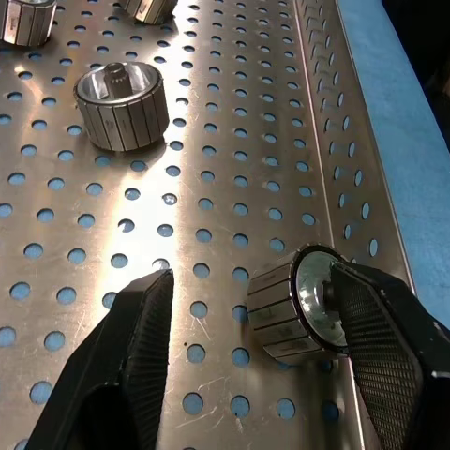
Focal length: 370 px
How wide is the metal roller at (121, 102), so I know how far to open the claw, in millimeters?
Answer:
About 37 millimeters.
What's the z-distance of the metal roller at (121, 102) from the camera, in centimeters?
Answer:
About 15.3 centimeters.
